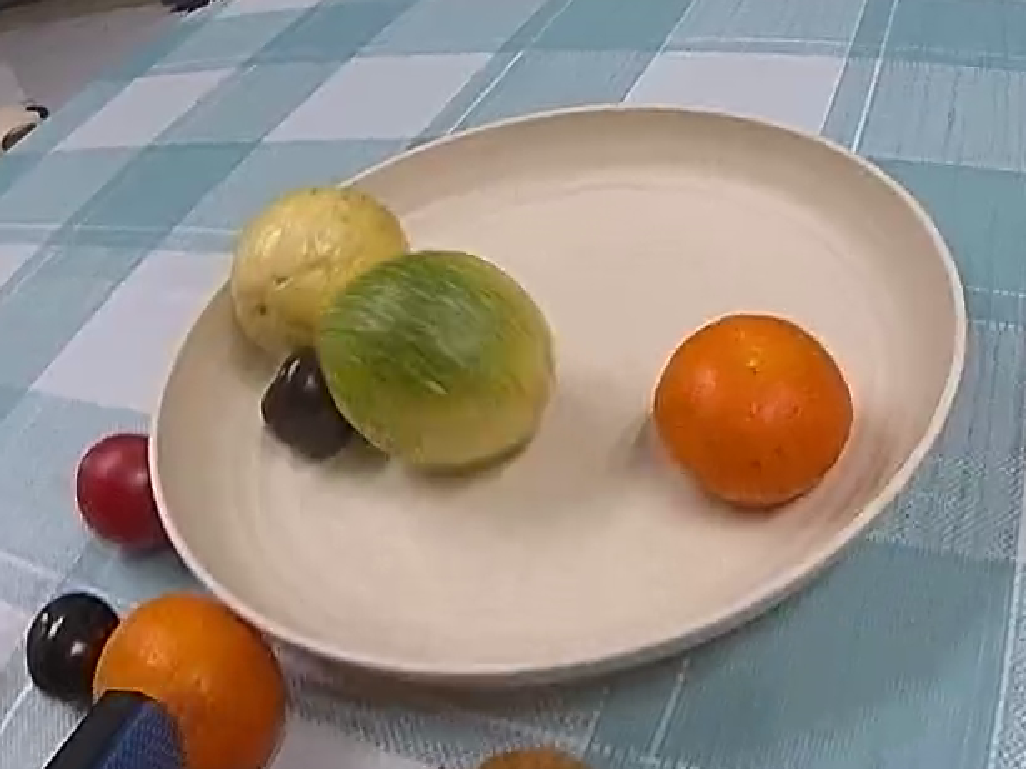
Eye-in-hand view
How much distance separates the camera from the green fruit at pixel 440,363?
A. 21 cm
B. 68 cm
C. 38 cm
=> A
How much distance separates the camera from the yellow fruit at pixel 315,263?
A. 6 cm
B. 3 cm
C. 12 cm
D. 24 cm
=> D
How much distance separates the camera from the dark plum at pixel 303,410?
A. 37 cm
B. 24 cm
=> B
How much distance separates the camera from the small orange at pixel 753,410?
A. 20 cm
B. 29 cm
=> A
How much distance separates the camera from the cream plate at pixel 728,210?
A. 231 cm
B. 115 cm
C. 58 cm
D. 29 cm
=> D
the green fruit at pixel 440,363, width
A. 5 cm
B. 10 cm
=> A
